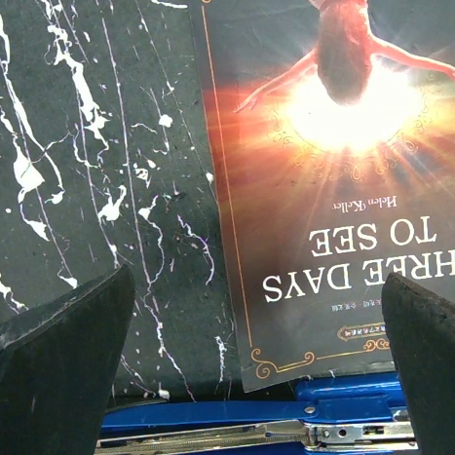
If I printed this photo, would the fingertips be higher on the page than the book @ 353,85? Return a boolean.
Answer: False
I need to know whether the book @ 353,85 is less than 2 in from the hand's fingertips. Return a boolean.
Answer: False
